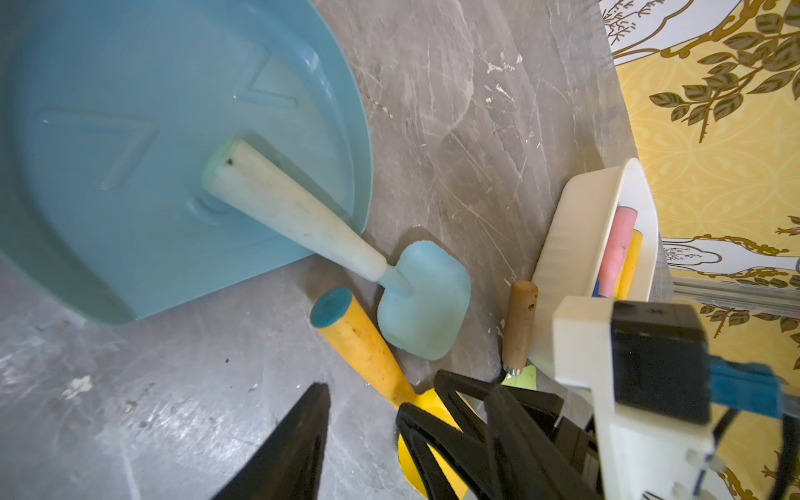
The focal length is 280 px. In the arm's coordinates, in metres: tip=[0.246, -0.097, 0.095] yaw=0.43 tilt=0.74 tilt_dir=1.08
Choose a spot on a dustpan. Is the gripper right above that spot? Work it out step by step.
Dustpan: at (130, 131)
Where the gripper would land: (330, 341)
Gap right in the image ≈ -0.075 m
Gap up in the image ≈ 0.091 m
Image right, in the arm's axes = (cos(yaw), sin(yaw)) = (cos(0.43), sin(0.43)) = (0.909, 0.417)
Image up, in the arm's axes = (-sin(yaw), cos(yaw)) = (-0.417, 0.909)
Move = gap right * image right + gap up * image up = -0.075 * (0.909, 0.417) + 0.091 * (-0.417, 0.909) = (-0.106, 0.051) m
Goal = tip + move = (0.246, -0.097) + (-0.106, 0.051) = (0.140, -0.046) m
Length of the move = sqrt((-0.106)^2 + 0.051^2) = 0.118 m
Lined up (within 0.02 m)? 0.118 >= 0.02, so no
